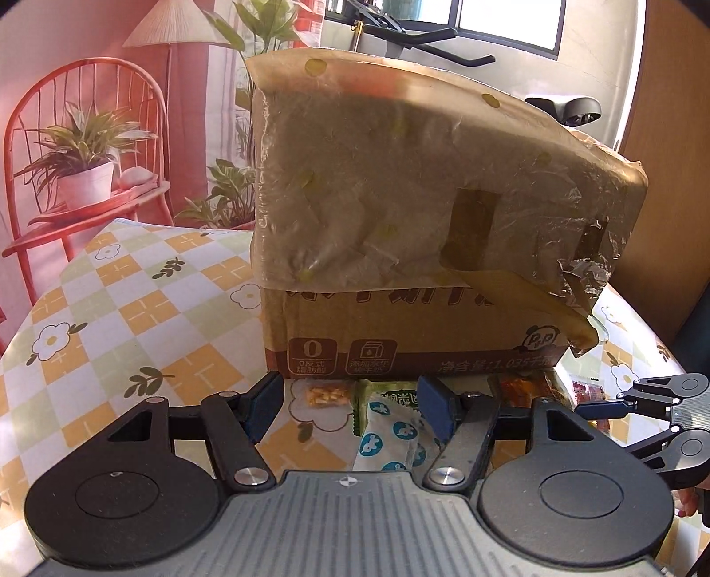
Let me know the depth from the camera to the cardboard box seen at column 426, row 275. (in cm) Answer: 20.0
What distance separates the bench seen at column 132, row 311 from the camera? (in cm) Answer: 29.7
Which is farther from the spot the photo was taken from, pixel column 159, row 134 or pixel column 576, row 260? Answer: pixel column 159, row 134
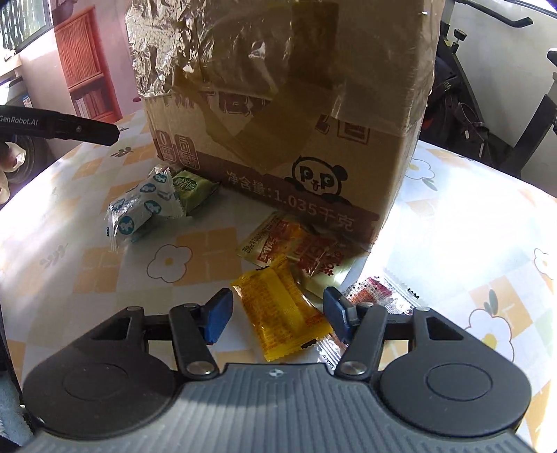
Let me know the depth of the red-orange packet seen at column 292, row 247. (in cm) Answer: 19.3
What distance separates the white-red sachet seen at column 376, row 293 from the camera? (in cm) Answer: 16.2
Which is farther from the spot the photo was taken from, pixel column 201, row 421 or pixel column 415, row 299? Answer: pixel column 415, row 299
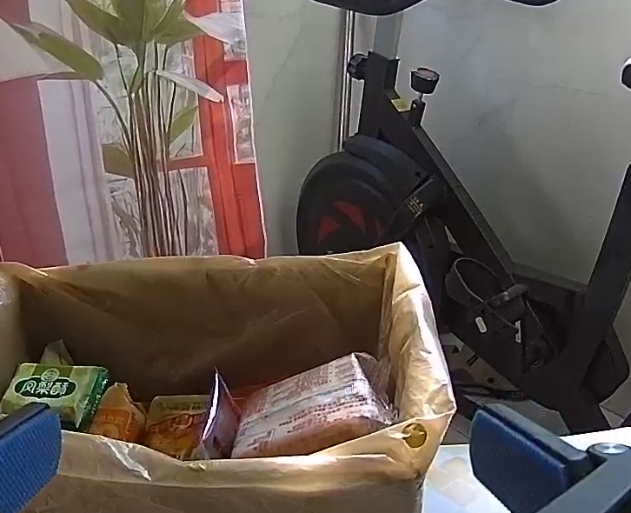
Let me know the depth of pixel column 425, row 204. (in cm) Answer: 120.7
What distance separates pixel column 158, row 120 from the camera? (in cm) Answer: 104.5
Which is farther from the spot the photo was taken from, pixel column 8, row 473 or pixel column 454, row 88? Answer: pixel column 454, row 88
